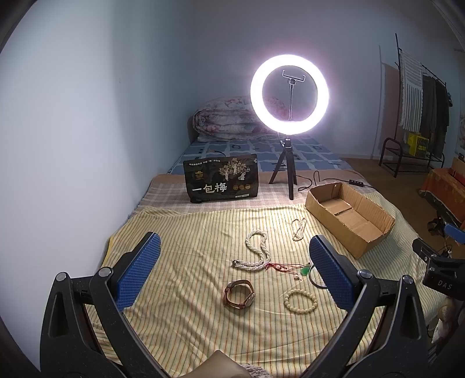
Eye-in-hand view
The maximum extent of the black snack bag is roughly 23.7 cm.
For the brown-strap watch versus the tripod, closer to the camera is the brown-strap watch.
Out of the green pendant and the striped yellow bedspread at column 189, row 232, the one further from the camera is the striped yellow bedspread.
